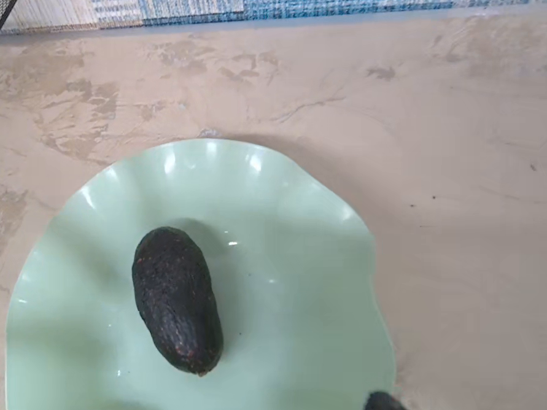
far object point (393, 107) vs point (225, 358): point (393, 107)
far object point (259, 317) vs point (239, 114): point (239, 114)
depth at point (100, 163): 15 in
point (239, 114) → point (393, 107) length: 5 in
